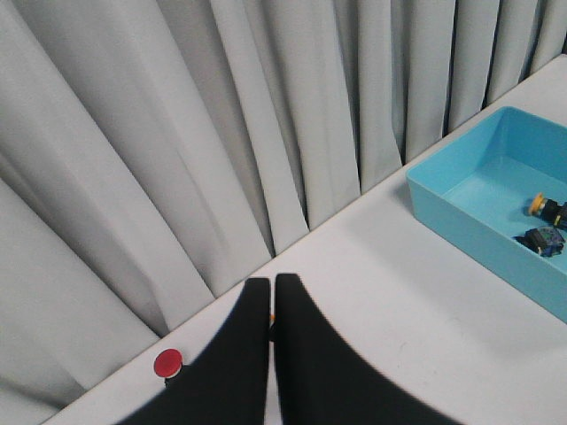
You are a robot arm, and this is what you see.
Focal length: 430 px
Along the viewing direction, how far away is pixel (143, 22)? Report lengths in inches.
Approx. 16.5 in
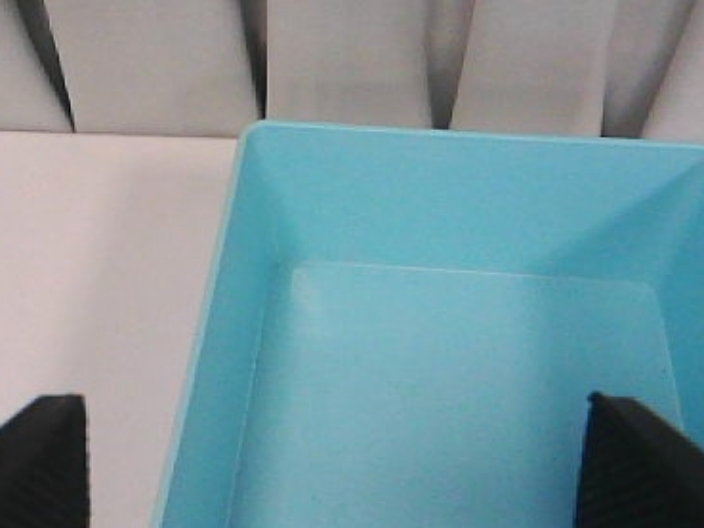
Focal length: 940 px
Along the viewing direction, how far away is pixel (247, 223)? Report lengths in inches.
Approx. 18.2 in
